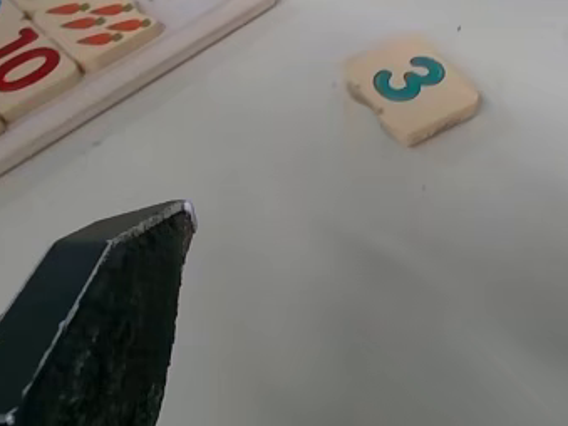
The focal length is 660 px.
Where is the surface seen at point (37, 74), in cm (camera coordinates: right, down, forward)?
(-7.3, -4.1, 20.2)

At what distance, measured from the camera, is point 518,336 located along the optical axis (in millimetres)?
135

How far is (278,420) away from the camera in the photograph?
0.135 metres

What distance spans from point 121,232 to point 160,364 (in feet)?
0.064

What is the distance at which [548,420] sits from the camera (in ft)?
0.400

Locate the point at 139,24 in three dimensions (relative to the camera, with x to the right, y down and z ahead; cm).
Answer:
(-4.5, -6.0, 21.1)

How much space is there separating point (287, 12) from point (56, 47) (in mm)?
72

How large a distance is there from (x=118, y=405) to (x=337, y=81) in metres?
0.134

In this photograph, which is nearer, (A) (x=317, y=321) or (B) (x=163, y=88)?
(A) (x=317, y=321)

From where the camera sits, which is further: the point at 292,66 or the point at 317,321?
the point at 292,66

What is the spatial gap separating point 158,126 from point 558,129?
0.110m

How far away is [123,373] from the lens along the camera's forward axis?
0.253ft

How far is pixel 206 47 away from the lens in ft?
0.678

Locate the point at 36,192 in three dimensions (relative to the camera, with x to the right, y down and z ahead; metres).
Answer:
(-0.065, -0.006, 0.182)

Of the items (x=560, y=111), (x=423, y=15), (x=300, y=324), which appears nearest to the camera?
(x=300, y=324)

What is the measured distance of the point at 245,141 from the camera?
181mm

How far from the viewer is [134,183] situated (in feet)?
0.585

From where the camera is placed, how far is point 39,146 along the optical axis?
0.190 metres

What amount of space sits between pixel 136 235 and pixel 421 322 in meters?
0.078

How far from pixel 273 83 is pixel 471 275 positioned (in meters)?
0.084

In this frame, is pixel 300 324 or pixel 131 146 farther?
pixel 131 146

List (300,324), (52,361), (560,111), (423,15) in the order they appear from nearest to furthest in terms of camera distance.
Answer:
(52,361) < (300,324) < (560,111) < (423,15)

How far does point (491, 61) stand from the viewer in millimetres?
185
